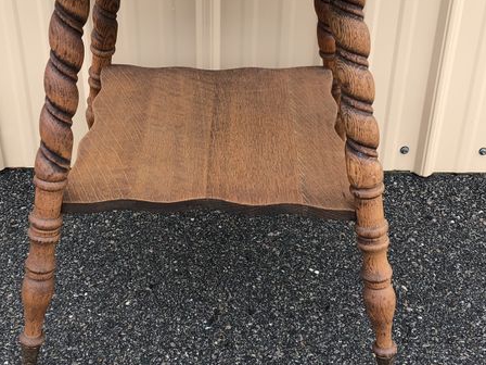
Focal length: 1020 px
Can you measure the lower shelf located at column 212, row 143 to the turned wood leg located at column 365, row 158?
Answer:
approx 27 cm
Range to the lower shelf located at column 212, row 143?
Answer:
It's roughly 141 cm from the lens.
